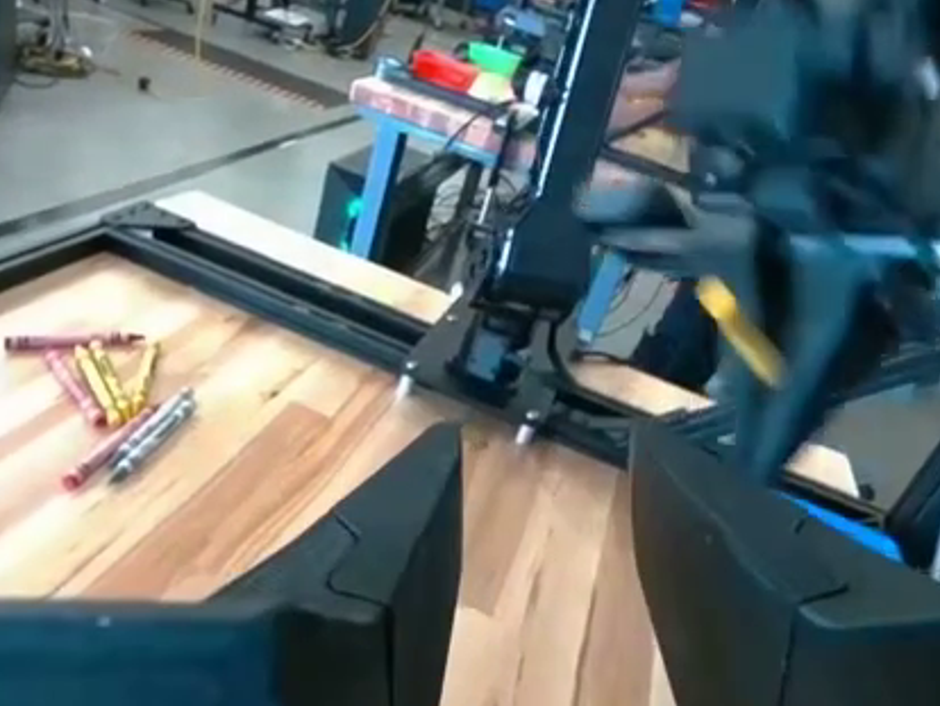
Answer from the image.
Getting the TCP in line with the grey crayon seen at (130, 461) takes 9 in left and 7 in down.
